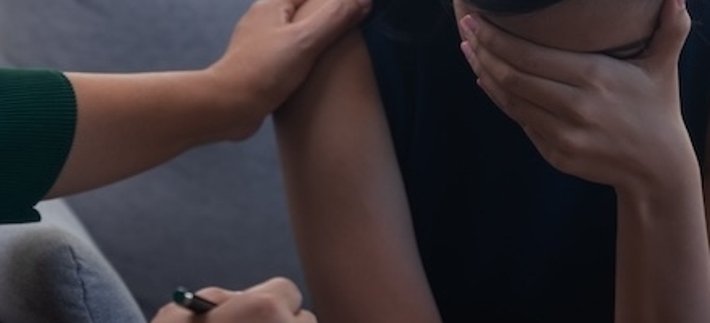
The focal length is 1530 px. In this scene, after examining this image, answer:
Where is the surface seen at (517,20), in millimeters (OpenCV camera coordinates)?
(120, -106, 1157)

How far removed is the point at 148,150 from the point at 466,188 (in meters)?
0.30

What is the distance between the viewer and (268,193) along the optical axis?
172cm

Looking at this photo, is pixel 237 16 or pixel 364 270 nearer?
pixel 364 270

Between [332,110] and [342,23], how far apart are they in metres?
0.08

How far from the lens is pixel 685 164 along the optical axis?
1173 mm

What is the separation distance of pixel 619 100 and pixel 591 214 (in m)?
0.25

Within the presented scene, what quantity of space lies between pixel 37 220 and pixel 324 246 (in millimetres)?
264

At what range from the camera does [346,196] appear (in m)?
1.30

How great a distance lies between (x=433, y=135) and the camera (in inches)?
53.7

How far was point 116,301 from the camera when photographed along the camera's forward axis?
4.01 feet

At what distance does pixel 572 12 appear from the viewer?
3.74ft

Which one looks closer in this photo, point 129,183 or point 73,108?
point 73,108

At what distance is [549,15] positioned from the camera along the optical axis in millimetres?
1143

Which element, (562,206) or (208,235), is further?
(208,235)

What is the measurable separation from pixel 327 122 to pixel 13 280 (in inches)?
11.7

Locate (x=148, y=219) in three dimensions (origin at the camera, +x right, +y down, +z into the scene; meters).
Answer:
(-0.23, 0.07, 1.71)

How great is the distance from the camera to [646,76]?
3.81 ft

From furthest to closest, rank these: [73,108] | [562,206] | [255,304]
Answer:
[562,206]
[73,108]
[255,304]

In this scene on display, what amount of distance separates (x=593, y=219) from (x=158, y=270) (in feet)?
1.79

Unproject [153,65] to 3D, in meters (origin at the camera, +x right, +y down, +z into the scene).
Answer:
(-0.22, -0.11, 1.70)

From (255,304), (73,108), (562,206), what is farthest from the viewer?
(562,206)

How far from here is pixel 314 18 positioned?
1.32m
